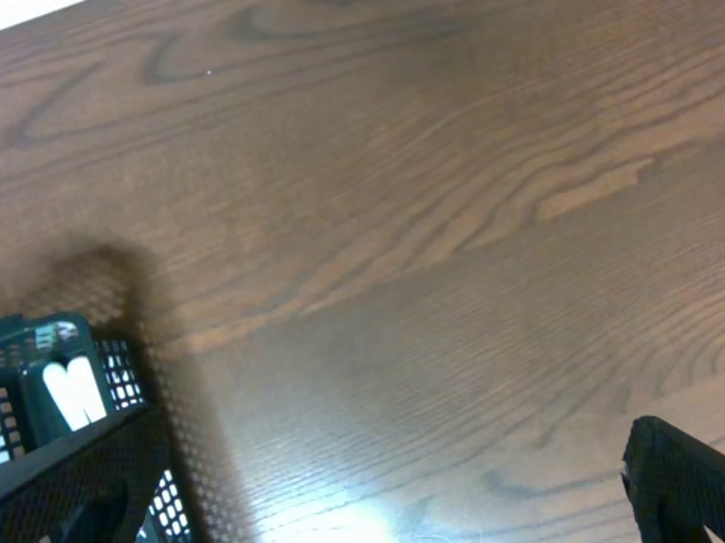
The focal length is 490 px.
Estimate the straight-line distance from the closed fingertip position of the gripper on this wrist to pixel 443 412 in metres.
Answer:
0.336

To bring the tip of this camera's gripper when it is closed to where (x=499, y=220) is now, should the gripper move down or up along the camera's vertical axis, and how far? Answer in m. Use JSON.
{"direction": "up", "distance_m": 0.079}

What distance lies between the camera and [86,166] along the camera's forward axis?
0.455 m

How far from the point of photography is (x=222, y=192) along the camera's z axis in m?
0.445

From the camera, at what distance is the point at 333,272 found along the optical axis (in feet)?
1.415

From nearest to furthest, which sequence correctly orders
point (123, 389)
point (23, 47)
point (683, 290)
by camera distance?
point (123, 389)
point (683, 290)
point (23, 47)

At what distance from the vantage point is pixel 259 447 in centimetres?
42.0

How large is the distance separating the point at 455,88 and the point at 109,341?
36.1cm

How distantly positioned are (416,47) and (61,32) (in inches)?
13.06

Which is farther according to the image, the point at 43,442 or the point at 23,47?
the point at 23,47

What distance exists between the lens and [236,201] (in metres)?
0.443

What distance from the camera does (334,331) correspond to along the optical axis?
1.397 ft

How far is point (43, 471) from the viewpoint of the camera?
7.0 centimetres

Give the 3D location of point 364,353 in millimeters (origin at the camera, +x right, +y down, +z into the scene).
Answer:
(3, 71, 422)

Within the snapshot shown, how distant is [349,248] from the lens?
43.3cm

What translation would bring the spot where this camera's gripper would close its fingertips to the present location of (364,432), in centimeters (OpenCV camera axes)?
(-0.3, 10.2, 32.1)

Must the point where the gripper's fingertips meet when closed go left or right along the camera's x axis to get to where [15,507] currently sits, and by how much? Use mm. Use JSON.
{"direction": "left", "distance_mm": 49}

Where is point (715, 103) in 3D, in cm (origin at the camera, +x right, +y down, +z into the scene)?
(32.3, -15.4, 42.5)

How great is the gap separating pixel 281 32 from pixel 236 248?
8.10 inches

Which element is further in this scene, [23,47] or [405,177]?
[23,47]

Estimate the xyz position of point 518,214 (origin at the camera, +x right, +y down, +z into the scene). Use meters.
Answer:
(0.139, -0.050, 0.426)

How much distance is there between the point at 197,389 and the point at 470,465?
0.241 meters

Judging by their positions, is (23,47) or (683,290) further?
(23,47)

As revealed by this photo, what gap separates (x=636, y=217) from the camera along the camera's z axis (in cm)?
41.9

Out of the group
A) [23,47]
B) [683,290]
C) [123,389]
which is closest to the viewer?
[123,389]

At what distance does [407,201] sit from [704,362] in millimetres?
293

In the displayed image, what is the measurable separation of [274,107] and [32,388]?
31.7cm
